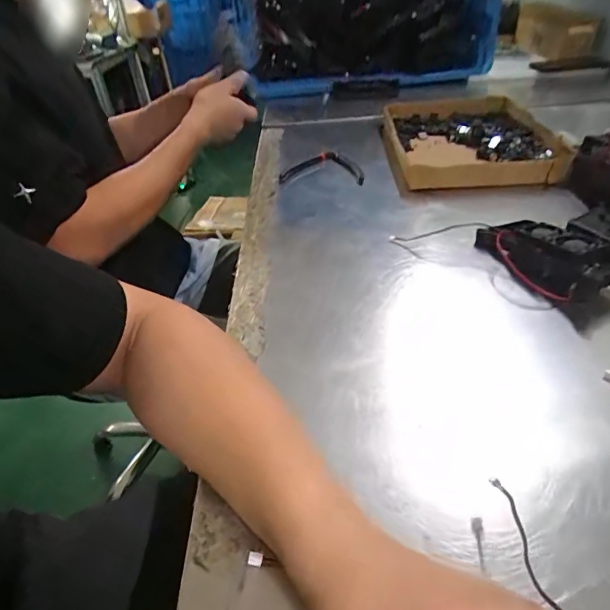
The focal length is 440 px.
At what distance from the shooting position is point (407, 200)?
612 mm

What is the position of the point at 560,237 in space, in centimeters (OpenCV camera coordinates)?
(26.4, -7.0, 45.4)

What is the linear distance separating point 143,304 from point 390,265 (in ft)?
0.900

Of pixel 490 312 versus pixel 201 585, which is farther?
pixel 490 312

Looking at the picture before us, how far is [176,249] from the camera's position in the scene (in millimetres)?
935

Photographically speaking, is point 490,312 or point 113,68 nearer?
point 490,312

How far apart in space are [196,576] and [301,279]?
30.2cm

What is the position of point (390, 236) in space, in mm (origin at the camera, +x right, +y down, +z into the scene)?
(103, -83, 530)

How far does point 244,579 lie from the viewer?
0.842 feet

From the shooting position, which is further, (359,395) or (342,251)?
(342,251)

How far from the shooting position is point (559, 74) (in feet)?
3.541

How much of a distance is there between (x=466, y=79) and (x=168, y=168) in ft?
2.631

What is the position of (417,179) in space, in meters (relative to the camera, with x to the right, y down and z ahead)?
(0.166, -0.186, 0.649)

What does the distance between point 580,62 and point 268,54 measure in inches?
32.29

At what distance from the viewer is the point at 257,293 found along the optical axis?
0.473 metres

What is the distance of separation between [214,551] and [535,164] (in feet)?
2.000

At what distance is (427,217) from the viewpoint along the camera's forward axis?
572 millimetres

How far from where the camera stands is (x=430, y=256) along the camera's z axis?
0.504 meters

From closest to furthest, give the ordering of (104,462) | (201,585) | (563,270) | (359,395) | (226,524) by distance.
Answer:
1. (201,585)
2. (226,524)
3. (359,395)
4. (563,270)
5. (104,462)

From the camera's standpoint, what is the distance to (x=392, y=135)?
0.749m

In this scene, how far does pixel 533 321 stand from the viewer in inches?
16.76

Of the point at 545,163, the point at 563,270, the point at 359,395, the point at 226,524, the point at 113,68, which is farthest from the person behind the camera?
the point at 113,68

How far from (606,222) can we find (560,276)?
0.378 feet
